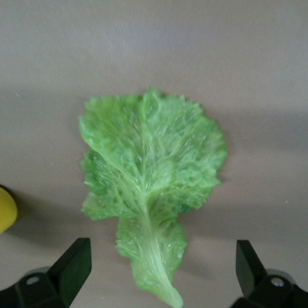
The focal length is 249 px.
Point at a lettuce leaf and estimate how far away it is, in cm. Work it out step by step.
Location: (149, 180)
Opposite edges: (118, 251), (166, 95)
Size in pixels = sqrt((166 - 118)^2 + (251 - 95)^2) = 163 px
Actual size: about 13.6 cm
Depth = focal length * actual size / size in pixels = 249 * 13.6 / 163 = 20.8 cm
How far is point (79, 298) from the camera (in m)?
0.25
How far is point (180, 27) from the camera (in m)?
0.18
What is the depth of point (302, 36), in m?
0.18
